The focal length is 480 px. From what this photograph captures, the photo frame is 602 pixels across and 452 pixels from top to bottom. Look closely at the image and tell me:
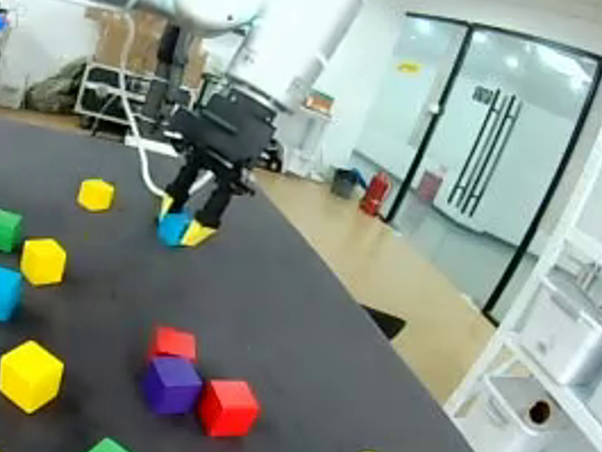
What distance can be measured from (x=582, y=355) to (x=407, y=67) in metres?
4.483

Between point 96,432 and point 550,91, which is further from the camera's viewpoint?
point 550,91

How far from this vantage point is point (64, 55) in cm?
386.5

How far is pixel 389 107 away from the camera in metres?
5.327

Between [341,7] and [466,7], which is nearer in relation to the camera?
[341,7]

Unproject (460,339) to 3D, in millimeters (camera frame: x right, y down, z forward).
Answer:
(1073, 705, 2997)

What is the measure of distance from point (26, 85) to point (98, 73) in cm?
79.2

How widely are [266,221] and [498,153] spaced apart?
3599 mm

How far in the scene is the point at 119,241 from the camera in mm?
523

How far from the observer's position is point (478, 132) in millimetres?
4132

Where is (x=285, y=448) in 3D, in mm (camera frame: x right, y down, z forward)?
(-7, 167, 335)

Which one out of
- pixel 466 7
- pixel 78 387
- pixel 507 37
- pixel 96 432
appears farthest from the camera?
pixel 466 7

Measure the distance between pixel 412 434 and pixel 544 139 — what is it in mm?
3664

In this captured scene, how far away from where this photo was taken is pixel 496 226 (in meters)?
3.773

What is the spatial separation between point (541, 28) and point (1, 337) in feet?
14.624

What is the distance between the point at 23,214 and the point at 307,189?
14.211ft

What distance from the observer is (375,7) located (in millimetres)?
5036

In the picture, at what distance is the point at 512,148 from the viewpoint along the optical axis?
3.743 m

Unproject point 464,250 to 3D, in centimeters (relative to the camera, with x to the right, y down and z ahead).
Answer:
(143.9, 18.0, 403.8)

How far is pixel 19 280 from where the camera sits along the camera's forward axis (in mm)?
325

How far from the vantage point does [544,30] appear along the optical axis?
3.557 meters

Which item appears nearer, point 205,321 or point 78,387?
point 78,387

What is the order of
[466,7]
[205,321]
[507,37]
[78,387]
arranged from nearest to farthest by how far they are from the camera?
[78,387] < [205,321] < [507,37] < [466,7]
